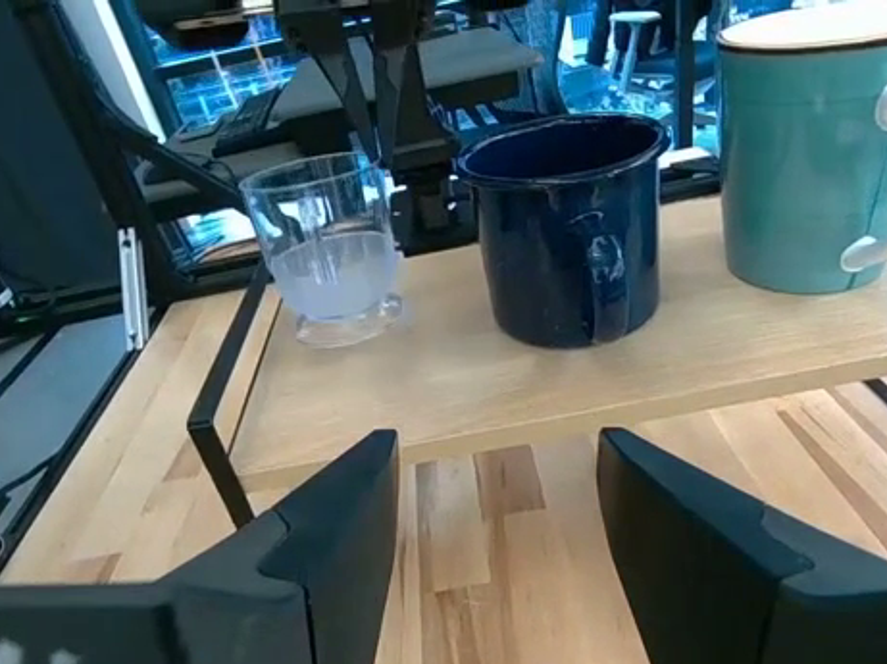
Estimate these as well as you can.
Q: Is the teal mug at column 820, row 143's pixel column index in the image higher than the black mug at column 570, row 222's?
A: Yes
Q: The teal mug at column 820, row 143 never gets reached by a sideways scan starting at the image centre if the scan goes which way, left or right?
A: Left
